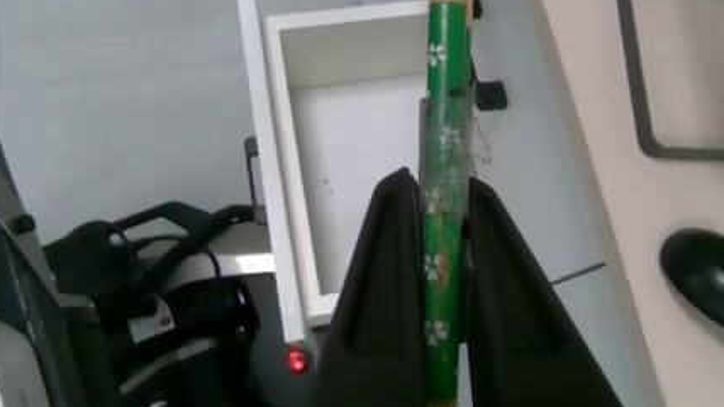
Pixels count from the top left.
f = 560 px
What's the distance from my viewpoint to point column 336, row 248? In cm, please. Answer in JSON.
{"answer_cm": 68}
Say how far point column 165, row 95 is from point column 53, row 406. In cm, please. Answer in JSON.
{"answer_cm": 95}
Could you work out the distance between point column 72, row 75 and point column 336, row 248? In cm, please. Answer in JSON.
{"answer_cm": 80}
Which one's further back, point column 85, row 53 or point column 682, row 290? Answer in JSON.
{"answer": "point column 85, row 53"}
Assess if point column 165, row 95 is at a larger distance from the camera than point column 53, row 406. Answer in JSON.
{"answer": true}
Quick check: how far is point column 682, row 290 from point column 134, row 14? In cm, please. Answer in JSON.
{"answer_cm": 122}
